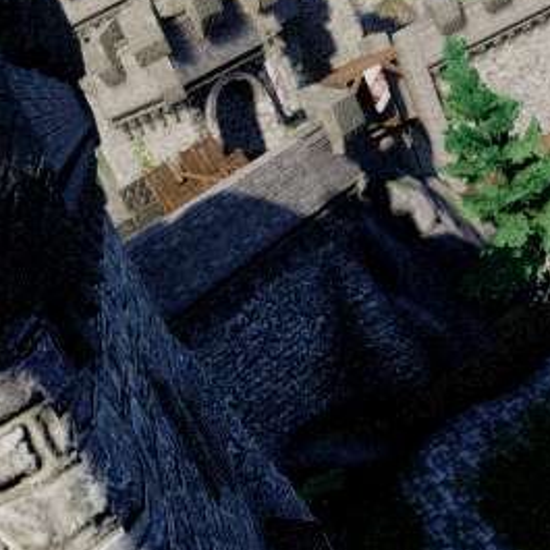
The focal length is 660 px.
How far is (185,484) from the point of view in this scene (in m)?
6.82

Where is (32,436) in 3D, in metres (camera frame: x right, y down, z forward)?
(-1.51, 0.99, 3.90)

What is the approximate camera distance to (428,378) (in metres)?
26.5

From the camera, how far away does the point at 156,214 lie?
24.6 meters

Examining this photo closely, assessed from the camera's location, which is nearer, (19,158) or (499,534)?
(19,158)

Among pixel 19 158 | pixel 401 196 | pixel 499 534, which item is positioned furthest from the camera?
pixel 401 196

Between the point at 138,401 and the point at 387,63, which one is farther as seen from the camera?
the point at 387,63

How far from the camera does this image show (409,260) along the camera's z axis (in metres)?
26.8

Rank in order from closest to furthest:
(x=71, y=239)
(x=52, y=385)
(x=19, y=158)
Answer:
(x=19, y=158), (x=71, y=239), (x=52, y=385)

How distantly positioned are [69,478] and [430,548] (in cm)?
1757

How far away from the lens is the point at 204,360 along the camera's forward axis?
71.6 ft

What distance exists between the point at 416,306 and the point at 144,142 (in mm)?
13509

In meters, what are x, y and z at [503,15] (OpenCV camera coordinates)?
(13.09, -15.55, 42.39)

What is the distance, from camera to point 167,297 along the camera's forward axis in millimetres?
20308

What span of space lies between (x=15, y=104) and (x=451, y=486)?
20479mm

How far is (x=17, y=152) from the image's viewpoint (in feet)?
10.8

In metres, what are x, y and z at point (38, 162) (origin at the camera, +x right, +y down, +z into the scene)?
(-1.28, -0.60, 3.38)

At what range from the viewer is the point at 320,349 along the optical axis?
25278 mm

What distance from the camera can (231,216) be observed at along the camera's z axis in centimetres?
2194

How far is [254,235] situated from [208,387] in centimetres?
949

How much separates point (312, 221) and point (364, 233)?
2.86 m

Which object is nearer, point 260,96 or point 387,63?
point 260,96

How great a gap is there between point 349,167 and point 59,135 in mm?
20491
